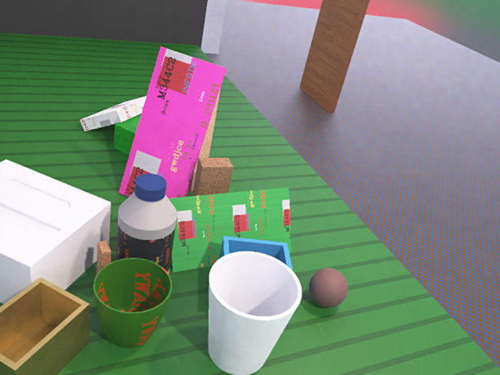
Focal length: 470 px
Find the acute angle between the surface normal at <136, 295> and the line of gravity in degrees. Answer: 75 deg
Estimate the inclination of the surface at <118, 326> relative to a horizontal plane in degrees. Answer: 81 deg
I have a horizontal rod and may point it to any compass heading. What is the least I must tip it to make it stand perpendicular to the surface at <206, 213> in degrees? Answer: 32 deg
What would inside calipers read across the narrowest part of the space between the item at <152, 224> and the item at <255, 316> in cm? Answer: 7 cm
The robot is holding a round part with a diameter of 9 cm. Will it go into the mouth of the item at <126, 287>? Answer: nope
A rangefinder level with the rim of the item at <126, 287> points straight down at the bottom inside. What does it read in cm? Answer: 5 cm
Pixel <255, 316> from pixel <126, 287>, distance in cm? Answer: 15 cm
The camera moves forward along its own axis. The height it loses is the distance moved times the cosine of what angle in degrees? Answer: 58 deg
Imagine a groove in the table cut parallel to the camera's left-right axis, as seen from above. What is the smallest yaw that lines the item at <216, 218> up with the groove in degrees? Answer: 25 deg
